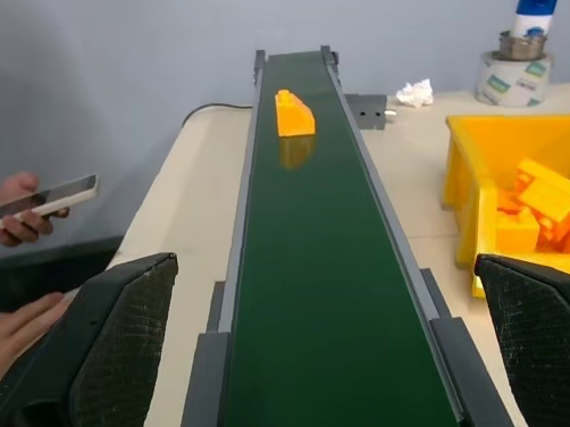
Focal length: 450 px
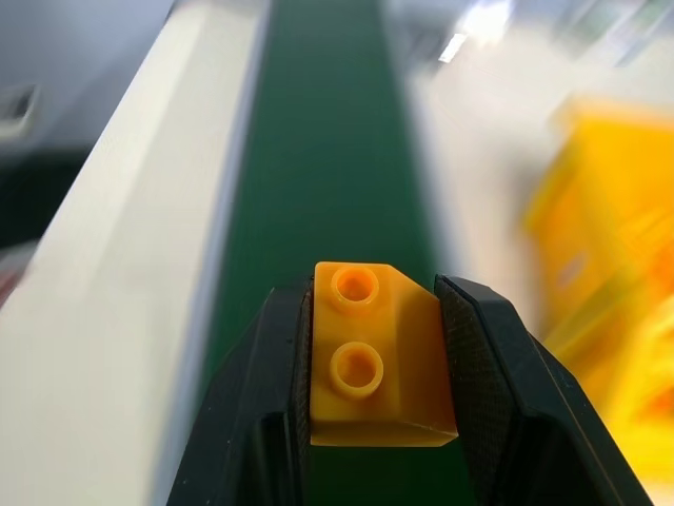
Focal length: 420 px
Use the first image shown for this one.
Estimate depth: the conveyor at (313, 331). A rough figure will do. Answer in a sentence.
Its depth is about 7 inches.
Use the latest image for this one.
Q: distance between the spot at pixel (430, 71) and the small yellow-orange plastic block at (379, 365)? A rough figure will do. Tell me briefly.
Around 15 inches.
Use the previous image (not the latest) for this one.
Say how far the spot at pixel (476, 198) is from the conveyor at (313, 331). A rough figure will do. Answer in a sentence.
My estimate is 7 inches.
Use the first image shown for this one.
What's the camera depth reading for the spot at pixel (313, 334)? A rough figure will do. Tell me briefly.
Roughly 7 inches.
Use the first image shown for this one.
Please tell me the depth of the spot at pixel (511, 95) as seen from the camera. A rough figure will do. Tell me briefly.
24 inches.
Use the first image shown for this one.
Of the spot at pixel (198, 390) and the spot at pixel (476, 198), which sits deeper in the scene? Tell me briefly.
Looks like the spot at pixel (476, 198).
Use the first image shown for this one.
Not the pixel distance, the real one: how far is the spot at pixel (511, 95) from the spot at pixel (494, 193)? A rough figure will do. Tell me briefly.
About 16 inches, straight-line.
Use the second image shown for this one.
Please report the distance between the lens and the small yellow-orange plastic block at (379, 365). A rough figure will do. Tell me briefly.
Maybe 3 inches.
